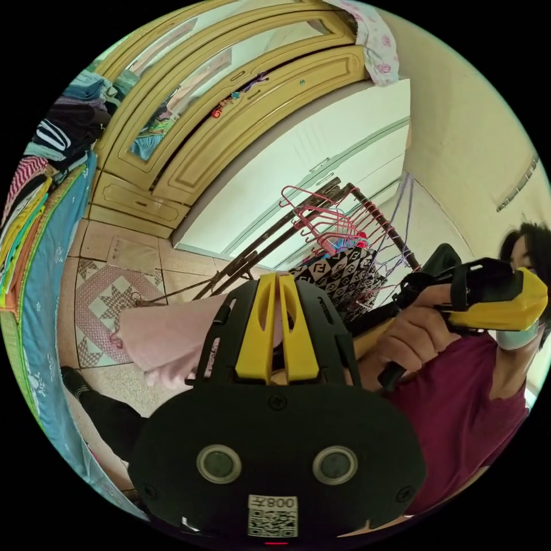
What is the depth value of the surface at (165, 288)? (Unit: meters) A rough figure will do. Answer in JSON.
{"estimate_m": 1.48}
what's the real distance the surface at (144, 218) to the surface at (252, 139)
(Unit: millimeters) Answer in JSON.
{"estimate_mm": 1406}
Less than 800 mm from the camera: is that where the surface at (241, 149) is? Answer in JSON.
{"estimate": false}
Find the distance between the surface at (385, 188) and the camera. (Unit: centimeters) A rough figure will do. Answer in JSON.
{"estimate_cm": 326}
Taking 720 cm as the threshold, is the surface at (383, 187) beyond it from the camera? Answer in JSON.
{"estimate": false}
